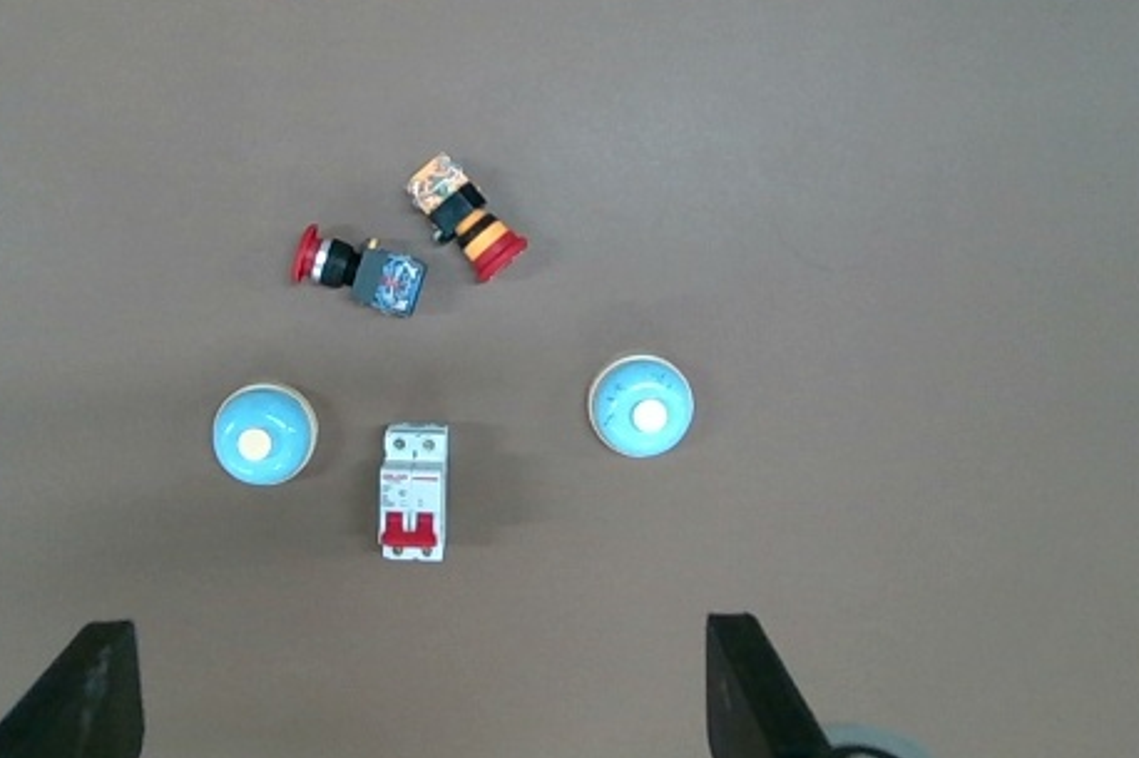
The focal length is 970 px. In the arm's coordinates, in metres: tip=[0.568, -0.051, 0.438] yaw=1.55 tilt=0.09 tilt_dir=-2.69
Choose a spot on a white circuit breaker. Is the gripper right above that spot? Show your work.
White circuit breaker: at (416, 443)
Spot straight below the gripper: (491, 355)
Error right in the image: about -0.043 m
Error up in the image: about -0.047 m
Image right, in the arm's axes = (cos(yaw), sin(yaw)) = (cos(1.55), sin(1.55)) = (0.021, 1.000)
Image up, in the arm's axes = (-sin(yaw), cos(yaw)) = (-1.000, 0.021)
Move = error right * image right + error up * image up = -0.043 * (0.021, 1.000) + (-0.047) * (-1.000, 0.021) = (0.046, -0.044) m
Goal = tip + move = (0.568, -0.051) + (0.046, -0.044) = (0.614, -0.095) m
Distance to move = sqrt(0.046^2 + (-0.044)^2) = 0.064 m
Lined up (within 0.02 m)? 0.064 >= 0.02, so no
